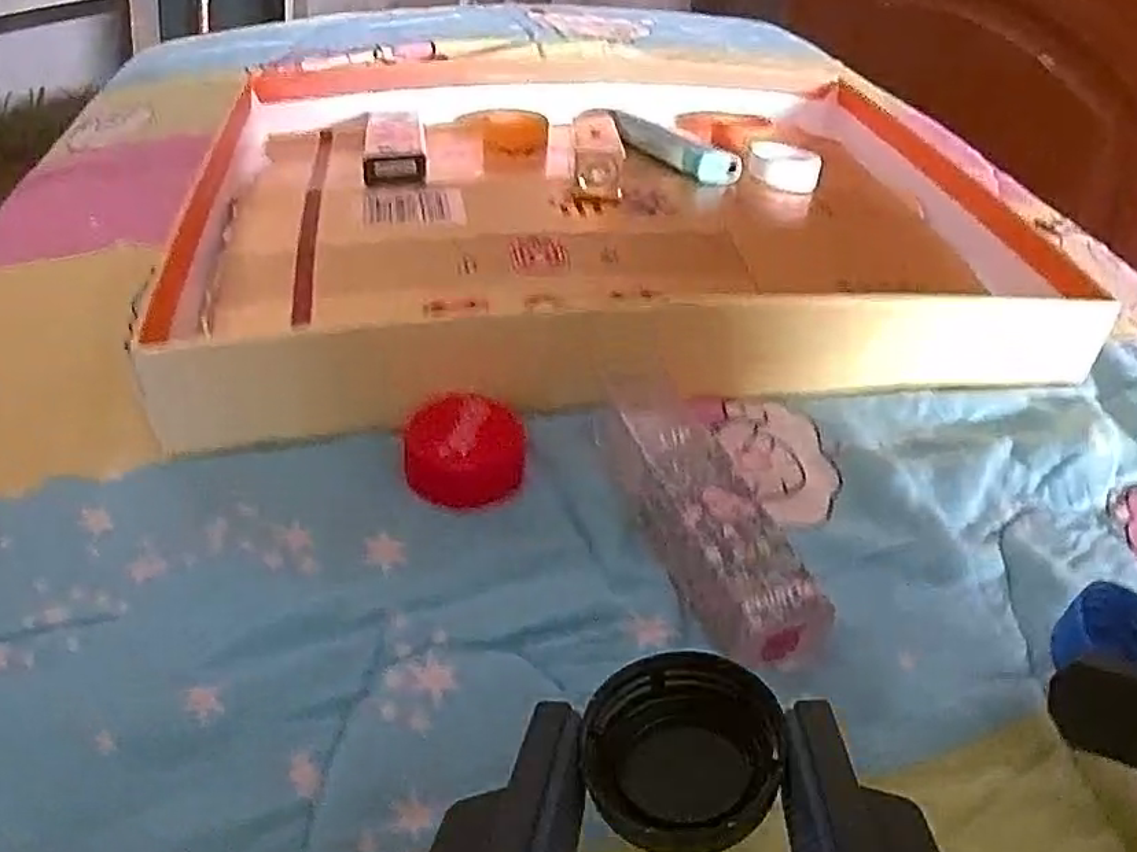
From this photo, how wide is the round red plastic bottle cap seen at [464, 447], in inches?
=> The round red plastic bottle cap seen at [464, 447] measures 1.1 inches across.
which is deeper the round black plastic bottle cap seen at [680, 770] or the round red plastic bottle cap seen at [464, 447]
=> When the round black plastic bottle cap seen at [680, 770] and the round red plastic bottle cap seen at [464, 447] are compared by camera distance, the farther is the round red plastic bottle cap.
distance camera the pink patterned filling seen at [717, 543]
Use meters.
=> In camera coordinates, the pink patterned filling seen at [717, 543] has a depth of 0.172 meters.
